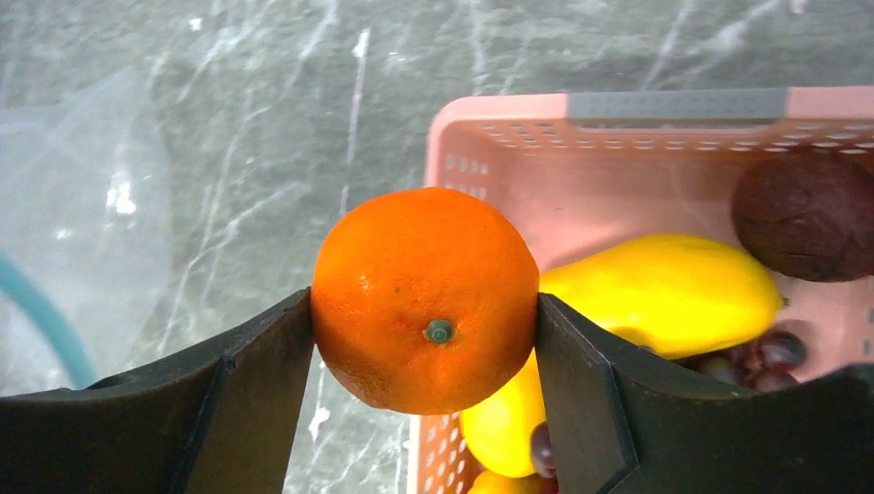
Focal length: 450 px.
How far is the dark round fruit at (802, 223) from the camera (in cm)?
19.7
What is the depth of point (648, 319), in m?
0.213
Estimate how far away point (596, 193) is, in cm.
26.7
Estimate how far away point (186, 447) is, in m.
0.072
